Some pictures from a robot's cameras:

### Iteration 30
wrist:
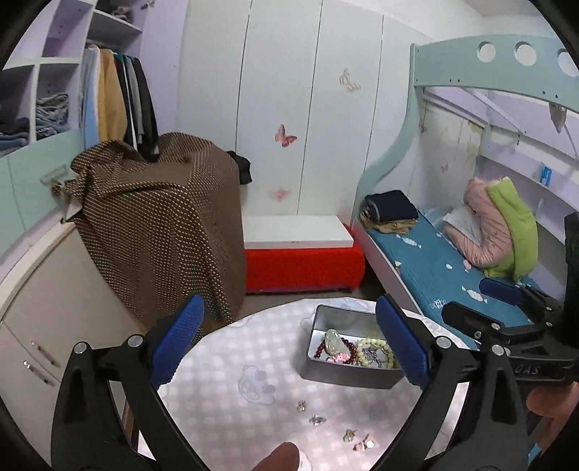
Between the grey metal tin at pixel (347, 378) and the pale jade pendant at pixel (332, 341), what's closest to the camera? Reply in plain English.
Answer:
It looks like the grey metal tin is nearer.
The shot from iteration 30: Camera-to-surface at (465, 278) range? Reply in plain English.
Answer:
88 cm or so.

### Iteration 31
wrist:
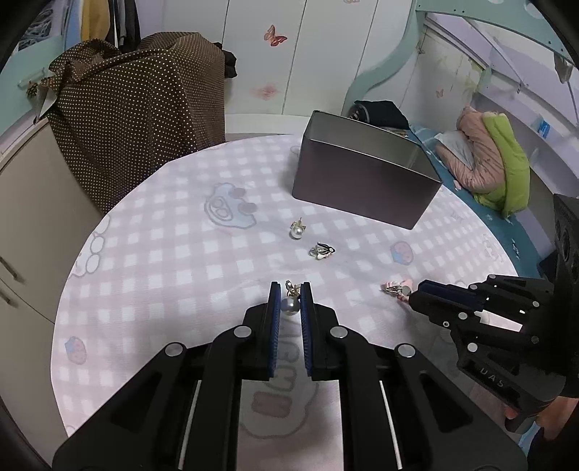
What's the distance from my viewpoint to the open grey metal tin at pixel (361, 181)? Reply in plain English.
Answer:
Roughly 20 cm.
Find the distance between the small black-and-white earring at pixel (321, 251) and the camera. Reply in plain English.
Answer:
Depth: 18 cm.
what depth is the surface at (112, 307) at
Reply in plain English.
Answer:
The camera is 12 cm from the surface at (112, 307).
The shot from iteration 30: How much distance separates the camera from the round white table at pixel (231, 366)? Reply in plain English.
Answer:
28 cm from the camera.
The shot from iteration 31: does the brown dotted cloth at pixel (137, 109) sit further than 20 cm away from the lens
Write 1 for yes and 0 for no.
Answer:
1
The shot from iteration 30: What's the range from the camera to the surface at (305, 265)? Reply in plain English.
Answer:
It's about 119 cm away.
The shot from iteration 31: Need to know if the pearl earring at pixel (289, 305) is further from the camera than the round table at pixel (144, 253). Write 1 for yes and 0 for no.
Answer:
0
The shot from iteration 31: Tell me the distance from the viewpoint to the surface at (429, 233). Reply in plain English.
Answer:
About 23 cm.
